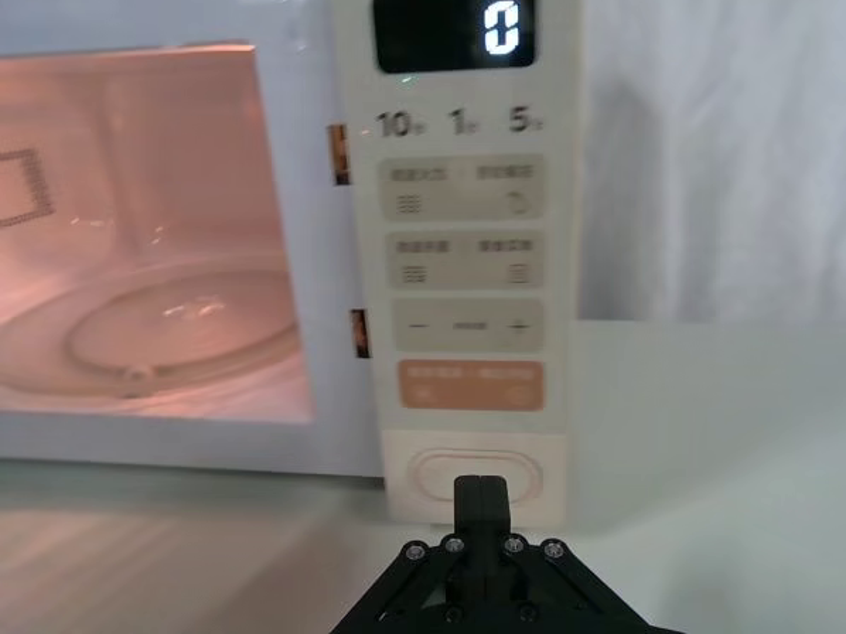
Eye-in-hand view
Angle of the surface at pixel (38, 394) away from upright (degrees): 88
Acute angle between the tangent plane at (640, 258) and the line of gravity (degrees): 1
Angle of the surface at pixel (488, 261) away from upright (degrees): 2
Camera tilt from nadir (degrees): 64
